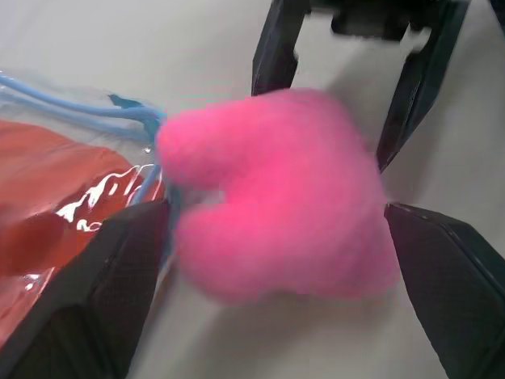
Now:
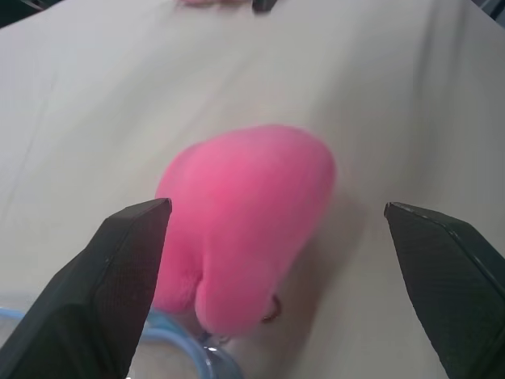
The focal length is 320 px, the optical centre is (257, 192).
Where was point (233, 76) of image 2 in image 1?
out of view
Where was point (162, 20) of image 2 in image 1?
out of view
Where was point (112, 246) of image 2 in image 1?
on the gripper
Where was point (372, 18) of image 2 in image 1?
out of view
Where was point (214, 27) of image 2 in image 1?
out of view
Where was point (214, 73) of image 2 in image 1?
out of view
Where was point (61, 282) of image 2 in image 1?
on the gripper
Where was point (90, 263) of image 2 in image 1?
on the gripper
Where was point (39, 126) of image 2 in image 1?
out of view
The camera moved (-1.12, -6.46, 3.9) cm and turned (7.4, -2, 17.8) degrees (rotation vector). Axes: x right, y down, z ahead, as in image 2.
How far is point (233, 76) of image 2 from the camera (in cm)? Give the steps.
In image 1: out of view, so can't triangulate
Depth by eye ≈ 31.0 cm
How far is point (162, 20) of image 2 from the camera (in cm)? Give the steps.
In image 1: out of view, so can't triangulate
Depth by eye ≈ 44.4 cm
